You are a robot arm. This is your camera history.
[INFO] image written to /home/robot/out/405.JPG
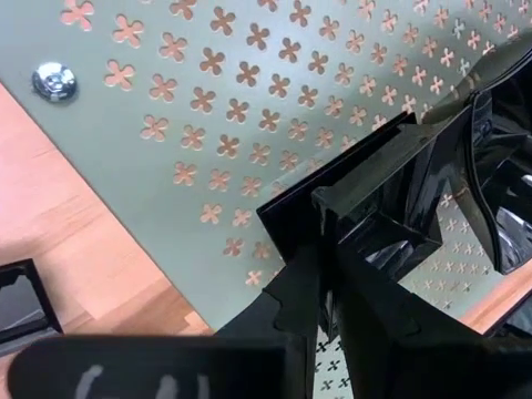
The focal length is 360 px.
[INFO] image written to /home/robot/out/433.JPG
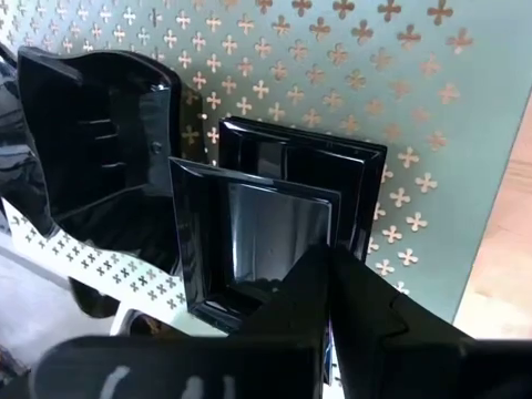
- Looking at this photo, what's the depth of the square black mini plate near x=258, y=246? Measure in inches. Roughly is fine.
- 5 inches
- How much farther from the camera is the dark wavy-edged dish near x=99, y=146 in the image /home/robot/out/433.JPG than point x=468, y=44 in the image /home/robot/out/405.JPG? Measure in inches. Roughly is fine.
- 2 inches
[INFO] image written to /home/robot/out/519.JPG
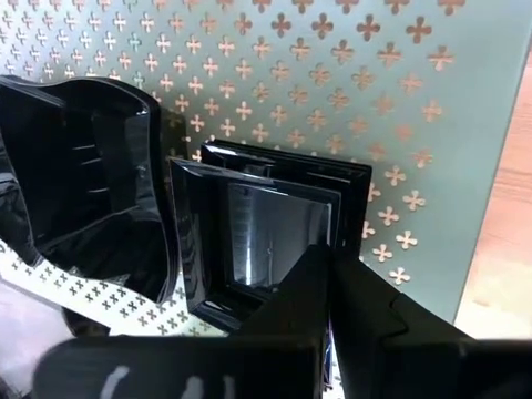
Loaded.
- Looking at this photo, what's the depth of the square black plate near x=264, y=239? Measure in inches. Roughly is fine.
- 5 inches
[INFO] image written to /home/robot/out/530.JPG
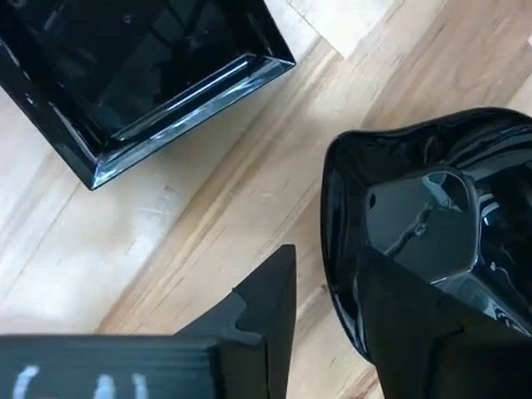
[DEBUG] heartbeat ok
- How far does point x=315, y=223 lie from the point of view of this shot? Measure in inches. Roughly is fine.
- 5 inches
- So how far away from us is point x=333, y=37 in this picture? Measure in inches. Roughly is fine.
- 4 inches
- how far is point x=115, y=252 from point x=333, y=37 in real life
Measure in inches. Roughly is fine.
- 4 inches
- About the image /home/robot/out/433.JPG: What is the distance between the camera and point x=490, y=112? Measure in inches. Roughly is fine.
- 4 inches
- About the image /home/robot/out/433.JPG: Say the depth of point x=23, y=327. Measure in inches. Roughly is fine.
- 118 inches
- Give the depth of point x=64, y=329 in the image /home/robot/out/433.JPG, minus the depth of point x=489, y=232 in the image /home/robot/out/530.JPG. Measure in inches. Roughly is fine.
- 100 inches
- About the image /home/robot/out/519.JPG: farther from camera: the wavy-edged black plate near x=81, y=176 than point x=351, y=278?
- yes
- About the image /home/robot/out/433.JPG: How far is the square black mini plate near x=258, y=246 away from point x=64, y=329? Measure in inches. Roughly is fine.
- 119 inches
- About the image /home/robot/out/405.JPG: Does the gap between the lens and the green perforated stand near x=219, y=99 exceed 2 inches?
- yes
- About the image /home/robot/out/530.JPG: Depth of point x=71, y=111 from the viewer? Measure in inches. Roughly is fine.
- 4 inches
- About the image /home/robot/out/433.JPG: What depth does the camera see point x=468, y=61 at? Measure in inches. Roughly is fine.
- 4 inches
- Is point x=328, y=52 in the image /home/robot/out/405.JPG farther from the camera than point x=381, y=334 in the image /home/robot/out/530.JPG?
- yes
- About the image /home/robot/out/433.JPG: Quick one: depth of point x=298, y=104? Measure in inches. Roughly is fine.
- 6 inches
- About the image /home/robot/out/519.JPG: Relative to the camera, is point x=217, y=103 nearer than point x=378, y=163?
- no
